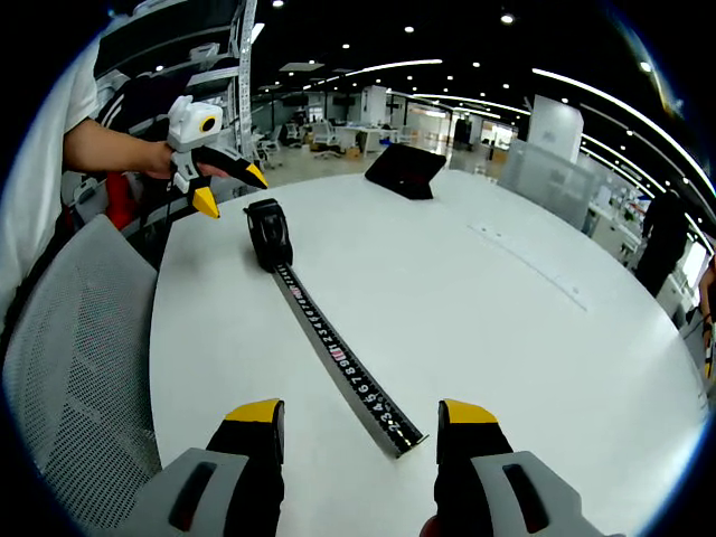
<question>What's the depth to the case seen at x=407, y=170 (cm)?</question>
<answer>56.6 cm</answer>
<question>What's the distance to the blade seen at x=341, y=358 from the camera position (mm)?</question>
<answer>198 mm</answer>
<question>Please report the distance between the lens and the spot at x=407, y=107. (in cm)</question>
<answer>447.5 cm</answer>
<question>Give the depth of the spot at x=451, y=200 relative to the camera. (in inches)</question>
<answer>21.9 in</answer>
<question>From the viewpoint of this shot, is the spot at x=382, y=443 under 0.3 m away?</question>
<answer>yep</answer>
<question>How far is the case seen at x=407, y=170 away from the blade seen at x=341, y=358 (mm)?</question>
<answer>537 mm</answer>
